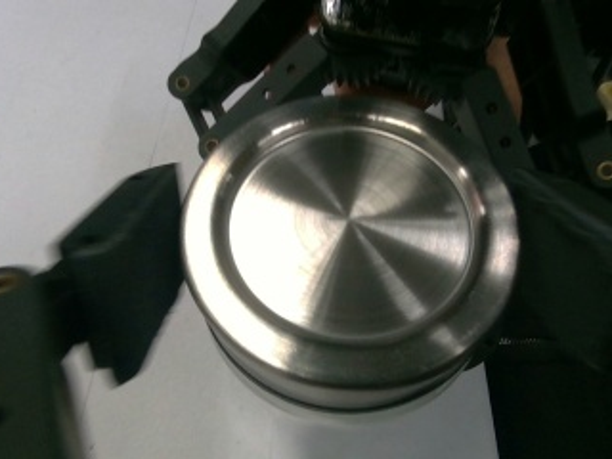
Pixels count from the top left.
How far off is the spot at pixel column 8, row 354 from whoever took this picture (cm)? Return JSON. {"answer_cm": 5.6}
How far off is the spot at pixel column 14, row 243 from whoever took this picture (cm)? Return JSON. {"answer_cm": 24.8}
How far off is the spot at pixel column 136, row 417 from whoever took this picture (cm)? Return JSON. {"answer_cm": 20.4}
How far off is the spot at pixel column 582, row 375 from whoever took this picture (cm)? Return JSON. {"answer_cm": 21.3}
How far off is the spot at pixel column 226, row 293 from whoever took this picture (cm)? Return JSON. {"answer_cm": 7.8}
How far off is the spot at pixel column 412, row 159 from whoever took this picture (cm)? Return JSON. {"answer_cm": 8.9}
